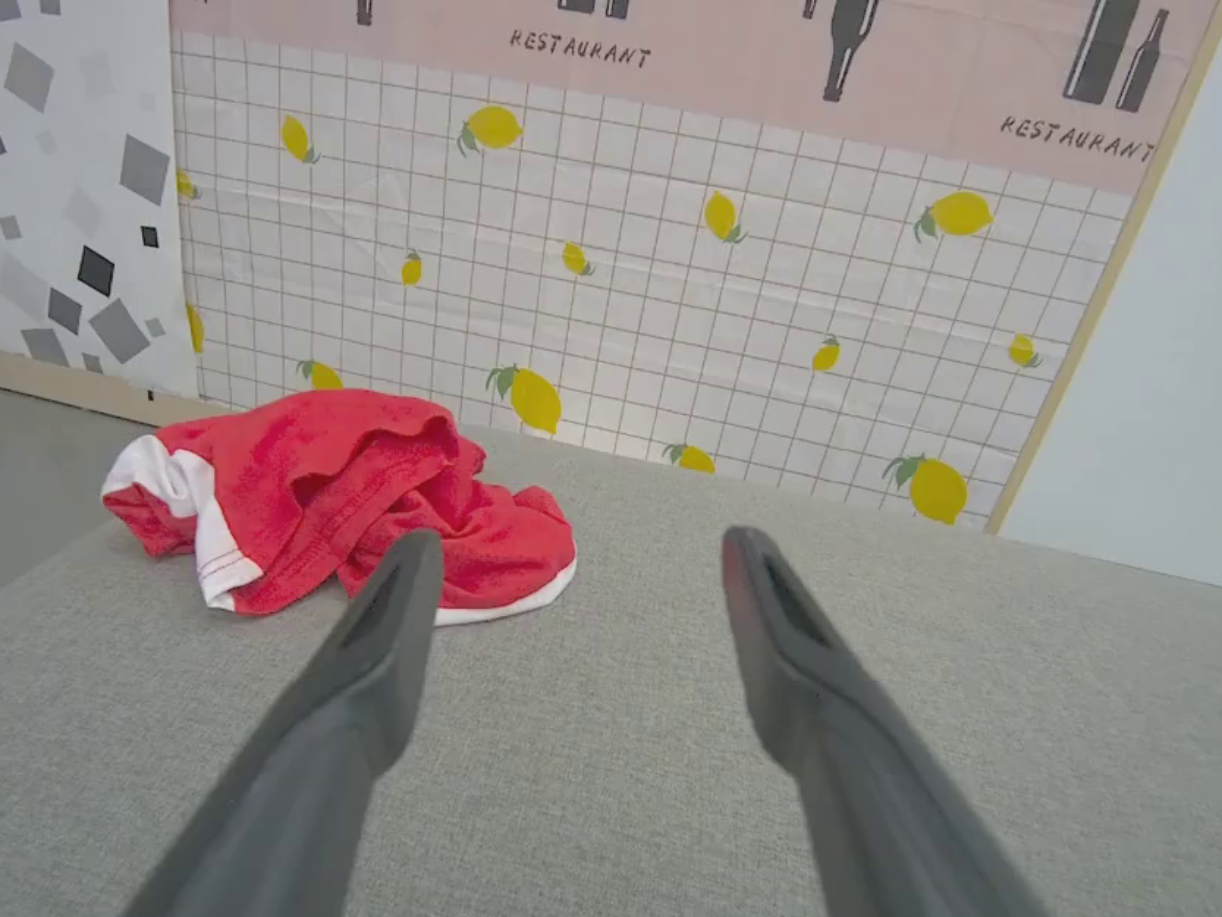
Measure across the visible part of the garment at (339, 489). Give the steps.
Physical size ~ 9.9 cm
Endpoints: (335, 580), (345, 391)
Size in the image = sqrt((345 - 335)**2 + (580 - 391)**2) = 189 px
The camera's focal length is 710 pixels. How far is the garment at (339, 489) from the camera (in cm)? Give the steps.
Distance from the camera = focal length * physical size / size in the image = 710 * 9.9 / 189 = 37.2 cm
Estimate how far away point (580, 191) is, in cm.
93.2
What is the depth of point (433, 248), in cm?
100.7
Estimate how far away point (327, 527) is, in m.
0.340
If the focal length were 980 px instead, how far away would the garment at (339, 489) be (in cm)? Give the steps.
Distance from the camera = focal length * physical size / size in the image = 980 * 9.9 / 189 = 51.3 cm
